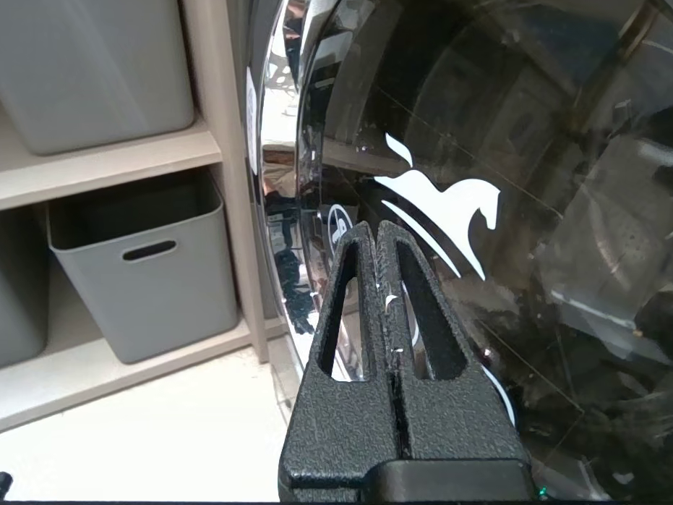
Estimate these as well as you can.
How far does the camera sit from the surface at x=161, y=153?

Approximately 0.623 metres

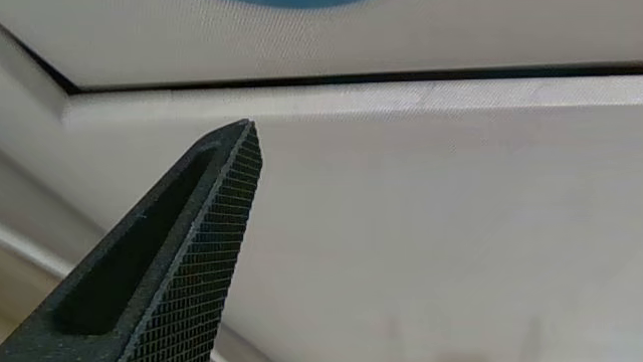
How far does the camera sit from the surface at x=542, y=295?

Approximately 0.436 metres

